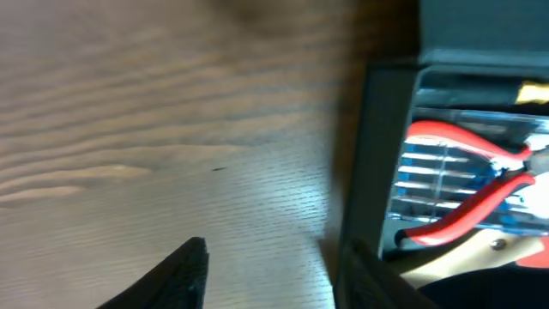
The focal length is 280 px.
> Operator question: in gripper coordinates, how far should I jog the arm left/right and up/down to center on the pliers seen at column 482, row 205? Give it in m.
right 0.121 m, then down 0.025 m
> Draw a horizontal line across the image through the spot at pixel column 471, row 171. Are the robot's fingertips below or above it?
below
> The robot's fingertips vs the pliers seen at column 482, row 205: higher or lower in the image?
lower
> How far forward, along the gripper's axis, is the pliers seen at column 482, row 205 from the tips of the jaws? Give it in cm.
approx. 6.1 cm
